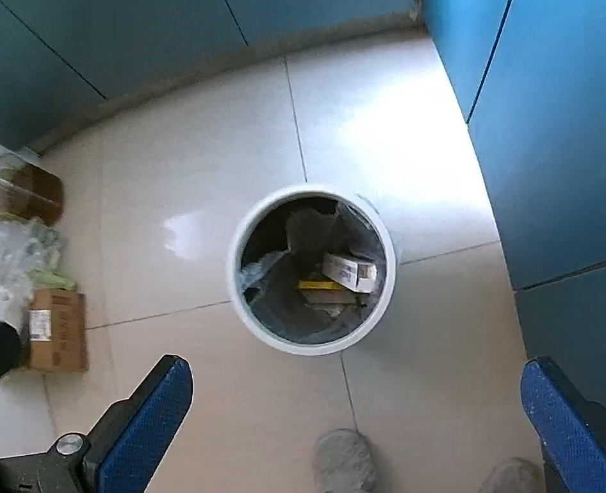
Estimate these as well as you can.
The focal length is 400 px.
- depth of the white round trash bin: 23 in.
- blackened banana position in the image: Blackened banana not found.
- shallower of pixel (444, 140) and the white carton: The white carton.
